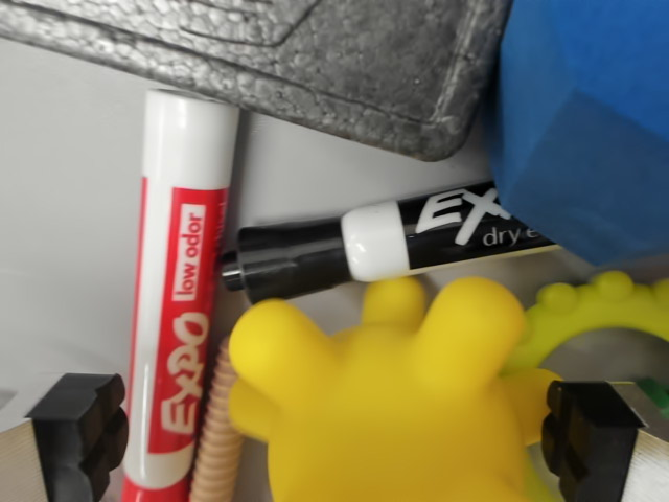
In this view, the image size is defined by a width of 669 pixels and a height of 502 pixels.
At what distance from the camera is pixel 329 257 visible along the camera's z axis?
0.371 ft

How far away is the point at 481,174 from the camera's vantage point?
0.12m

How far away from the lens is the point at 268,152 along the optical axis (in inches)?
4.72

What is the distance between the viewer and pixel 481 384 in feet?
0.28

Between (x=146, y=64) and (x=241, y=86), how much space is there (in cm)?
1.6

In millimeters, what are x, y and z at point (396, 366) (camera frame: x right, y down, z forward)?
(9, 19, 90)

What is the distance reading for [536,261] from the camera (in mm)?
127

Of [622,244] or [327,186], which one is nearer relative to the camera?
[622,244]

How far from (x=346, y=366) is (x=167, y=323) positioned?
46 millimetres

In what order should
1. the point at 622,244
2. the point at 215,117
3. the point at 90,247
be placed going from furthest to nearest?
the point at 90,247, the point at 215,117, the point at 622,244

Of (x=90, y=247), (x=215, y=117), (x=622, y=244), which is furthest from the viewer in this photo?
(x=90, y=247)

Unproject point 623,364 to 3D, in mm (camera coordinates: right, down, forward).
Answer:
(71, 28, 135)

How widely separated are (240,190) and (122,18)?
1.70 inches

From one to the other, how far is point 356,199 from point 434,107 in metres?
0.04

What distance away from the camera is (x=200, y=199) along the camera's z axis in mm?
109

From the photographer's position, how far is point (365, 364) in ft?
0.30

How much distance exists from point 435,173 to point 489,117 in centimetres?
2.1

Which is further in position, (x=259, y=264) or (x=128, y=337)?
(x=128, y=337)

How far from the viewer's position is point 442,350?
8.7cm

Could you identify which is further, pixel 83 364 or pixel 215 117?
pixel 83 364

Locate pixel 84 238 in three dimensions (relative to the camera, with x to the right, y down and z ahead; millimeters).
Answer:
(-62, -3, 128)

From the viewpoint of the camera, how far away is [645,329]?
0.12 metres

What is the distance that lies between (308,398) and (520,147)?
0.176ft
